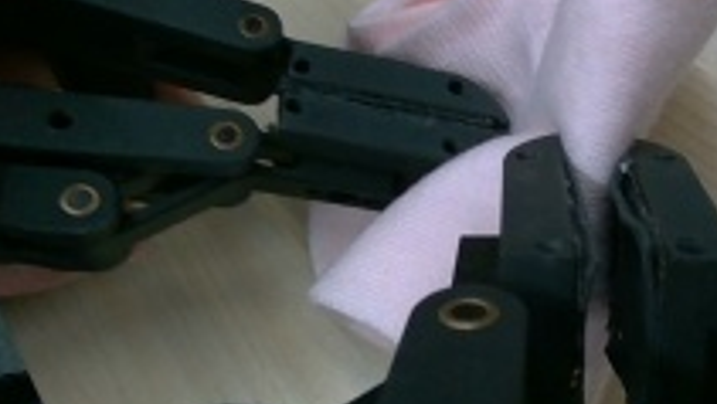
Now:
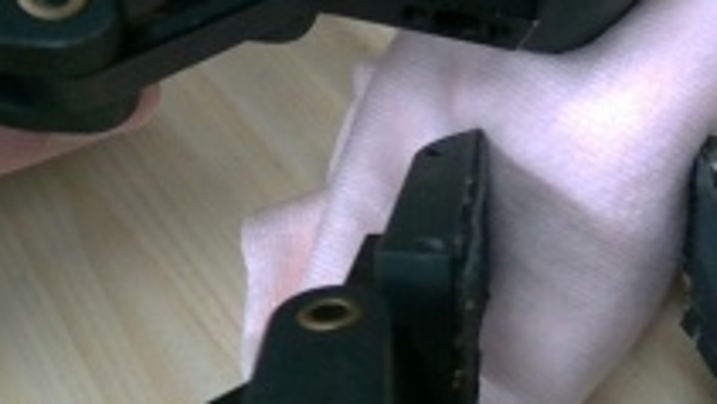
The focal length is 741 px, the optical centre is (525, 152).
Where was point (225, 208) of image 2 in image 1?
hidden
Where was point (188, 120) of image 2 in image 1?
hidden
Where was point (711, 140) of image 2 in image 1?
on the gripper
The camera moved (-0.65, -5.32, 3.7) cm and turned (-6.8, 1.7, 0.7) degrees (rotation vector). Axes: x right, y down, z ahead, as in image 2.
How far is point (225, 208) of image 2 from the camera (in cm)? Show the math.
Same point in image 1: hidden, so can't triangulate
Depth by eye ≈ 14.3 cm
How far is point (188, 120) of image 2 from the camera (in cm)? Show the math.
Same point in image 1: hidden, so can't triangulate
Depth by eye ≈ 15.1 cm
